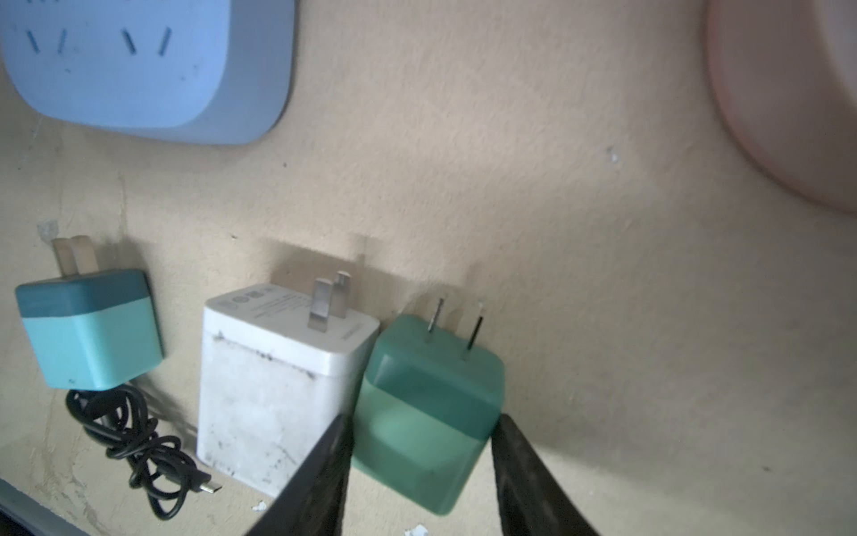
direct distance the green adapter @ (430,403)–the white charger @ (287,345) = 45 mm
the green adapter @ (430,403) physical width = 39 mm
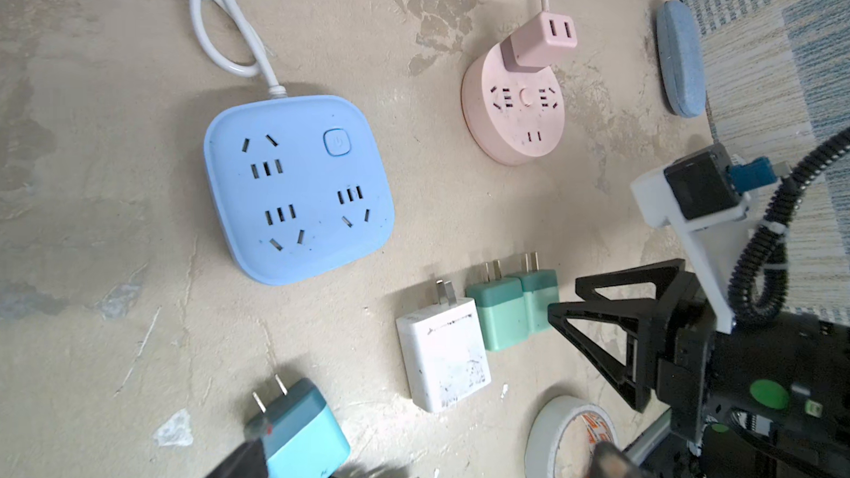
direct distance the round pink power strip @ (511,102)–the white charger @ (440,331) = 187 mm
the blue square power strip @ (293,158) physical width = 97 mm
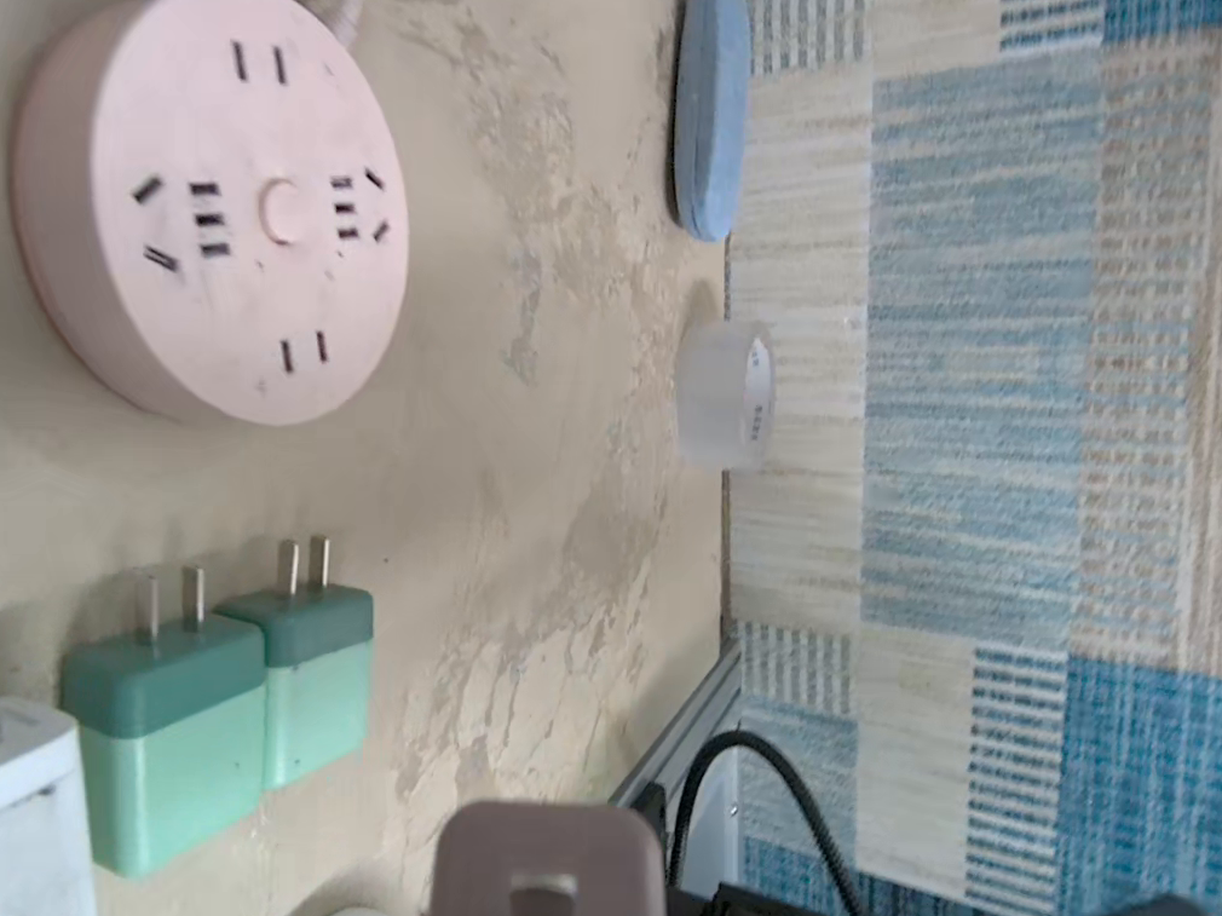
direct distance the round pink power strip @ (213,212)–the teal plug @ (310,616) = 103 mm
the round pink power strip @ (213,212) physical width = 100 mm
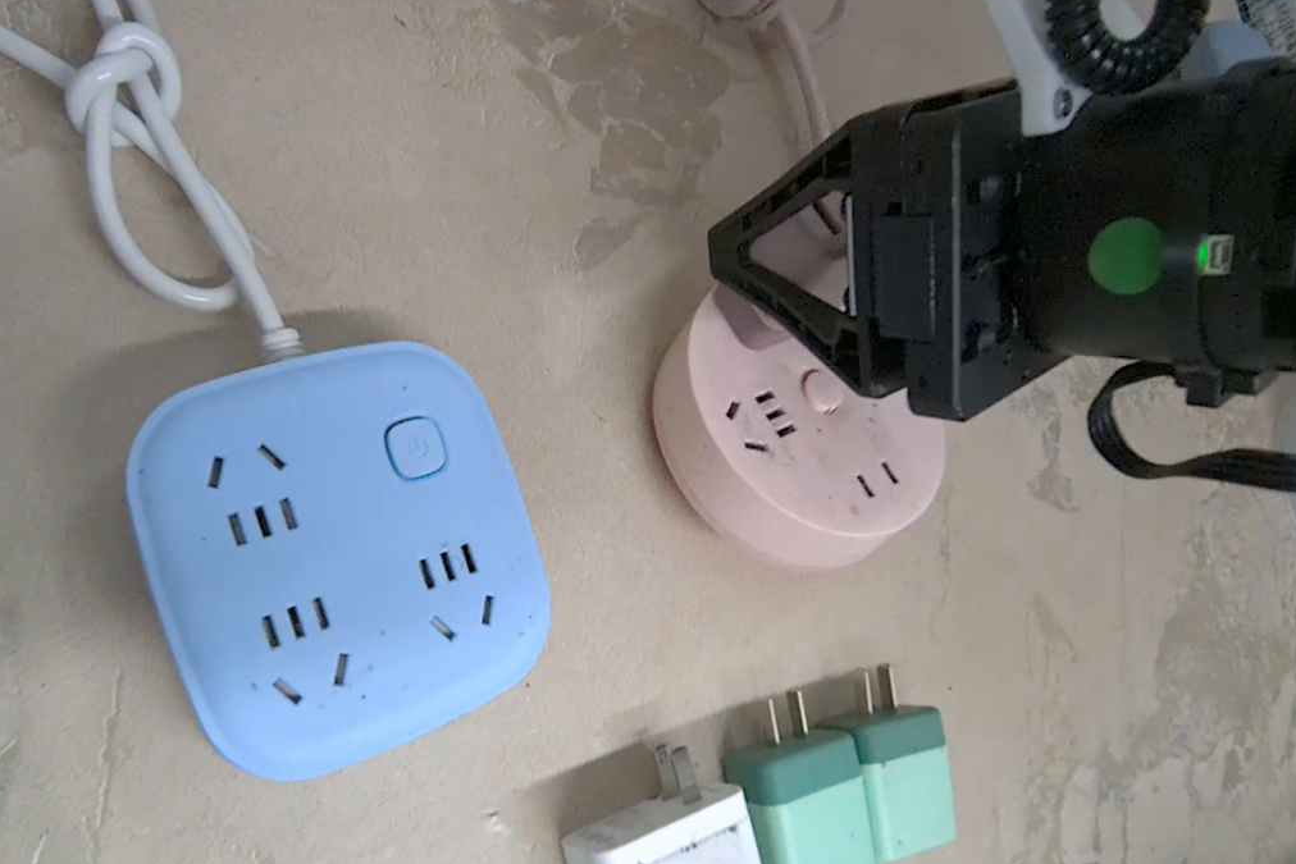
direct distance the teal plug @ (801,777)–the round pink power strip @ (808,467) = 96 mm
